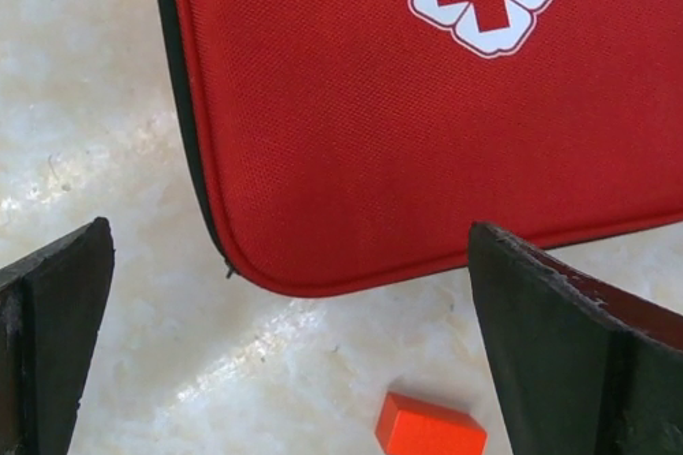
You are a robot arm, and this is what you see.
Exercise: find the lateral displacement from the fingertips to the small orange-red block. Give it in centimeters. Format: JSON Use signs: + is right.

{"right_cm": 6.9}

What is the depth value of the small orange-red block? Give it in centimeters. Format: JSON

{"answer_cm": 30.4}

